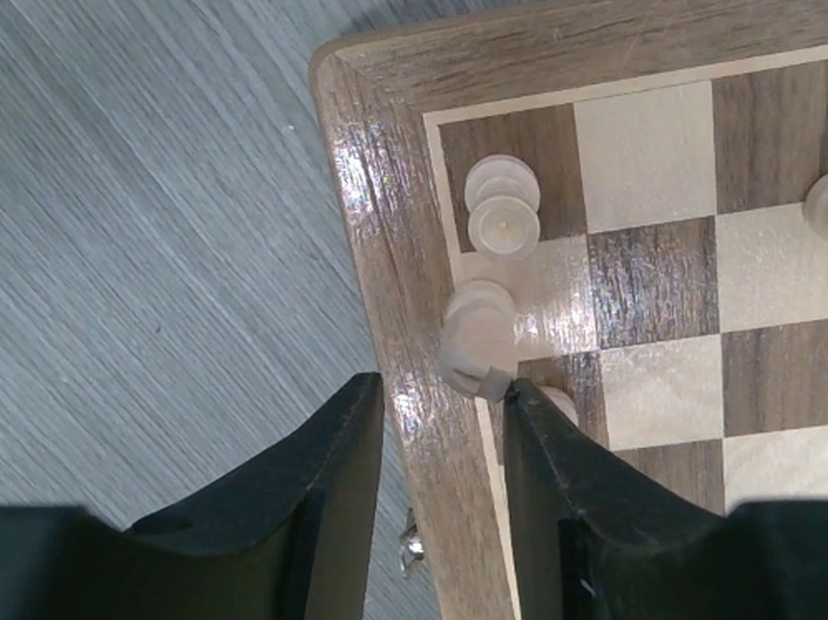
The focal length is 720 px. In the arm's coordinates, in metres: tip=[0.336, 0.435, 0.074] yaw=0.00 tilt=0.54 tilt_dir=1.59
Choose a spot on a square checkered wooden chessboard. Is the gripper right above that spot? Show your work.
Square checkered wooden chessboard: pixel (757, 375)
Going straight down, the gripper lands at: (439, 368)
Gap right in the image: about 0.080 m
Gap up in the image: about -0.012 m
Image right, in the arm's axes = (cos(yaw), sin(yaw)) = (cos(0.00), sin(0.00)) = (1.000, 0.000)
Image up, in the arm's axes = (-sin(yaw), cos(yaw)) = (0.000, 1.000)
Move = gap right * image right + gap up * image up = 0.080 * (1.000, 0.000) + (-0.012) * (0.000, 1.000) = (0.080, -0.012) m
Target = tip + move = (0.336, 0.435) + (0.080, -0.012) = (0.416, 0.423) m
Distance to move = sqrt(0.080^2 + (-0.012)^2) = 0.081 m
Lined up (within 0.02 m)? 0.081 >= 0.02, so no
